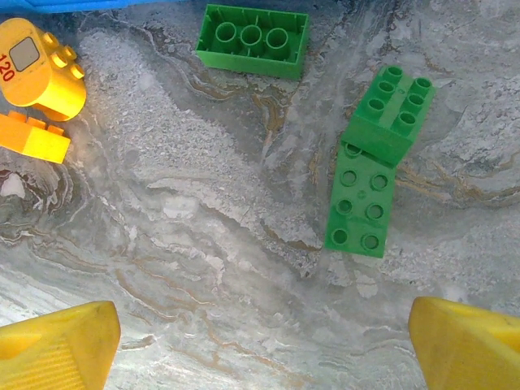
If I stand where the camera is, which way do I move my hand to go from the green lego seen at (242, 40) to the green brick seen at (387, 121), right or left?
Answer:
right
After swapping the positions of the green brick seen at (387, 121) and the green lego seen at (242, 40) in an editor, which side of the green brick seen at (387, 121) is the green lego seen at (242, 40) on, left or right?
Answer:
right
